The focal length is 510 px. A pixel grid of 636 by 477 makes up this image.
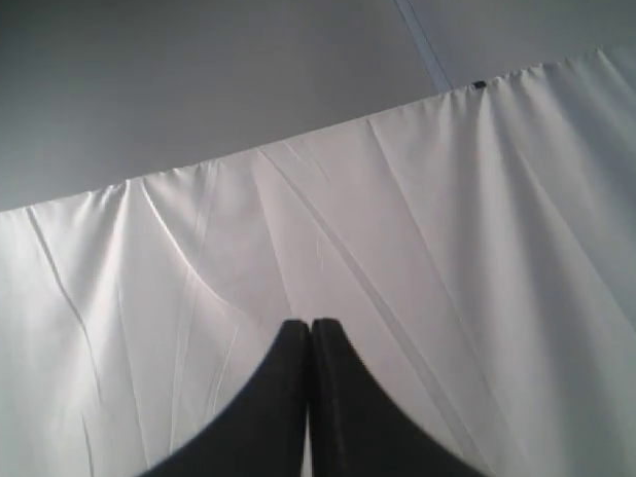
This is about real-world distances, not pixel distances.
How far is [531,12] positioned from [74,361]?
31.93 inches

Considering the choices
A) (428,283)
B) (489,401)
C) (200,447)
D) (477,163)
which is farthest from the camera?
(477,163)

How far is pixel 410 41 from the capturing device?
79.5 cm

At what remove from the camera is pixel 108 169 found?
78.0 cm

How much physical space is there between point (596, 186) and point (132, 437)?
0.62m

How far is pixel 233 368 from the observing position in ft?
1.95

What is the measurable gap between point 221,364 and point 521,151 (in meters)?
0.45

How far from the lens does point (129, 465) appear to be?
58.7cm

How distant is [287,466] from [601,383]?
56.5cm

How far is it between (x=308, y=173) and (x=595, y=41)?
1.502 ft

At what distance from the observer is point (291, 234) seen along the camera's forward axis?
2.131 ft

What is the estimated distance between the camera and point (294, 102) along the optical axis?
30.91 inches

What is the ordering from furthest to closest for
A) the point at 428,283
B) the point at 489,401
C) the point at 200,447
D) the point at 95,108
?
the point at 95,108 → the point at 428,283 → the point at 489,401 → the point at 200,447

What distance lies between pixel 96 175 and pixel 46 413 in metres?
0.34

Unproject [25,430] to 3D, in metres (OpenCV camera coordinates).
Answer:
(-0.360, 0.236, 0.634)

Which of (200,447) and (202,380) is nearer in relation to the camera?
(200,447)

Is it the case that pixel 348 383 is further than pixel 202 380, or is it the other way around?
pixel 202 380

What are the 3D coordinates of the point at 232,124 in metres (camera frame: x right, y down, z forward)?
(-0.134, -0.177, 0.784)

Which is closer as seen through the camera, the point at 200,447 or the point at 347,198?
the point at 200,447

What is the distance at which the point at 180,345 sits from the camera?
2.048 ft

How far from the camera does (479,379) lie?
55.1 centimetres

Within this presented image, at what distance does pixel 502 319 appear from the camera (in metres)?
0.57

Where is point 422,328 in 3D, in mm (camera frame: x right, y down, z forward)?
(118, 101, 578)
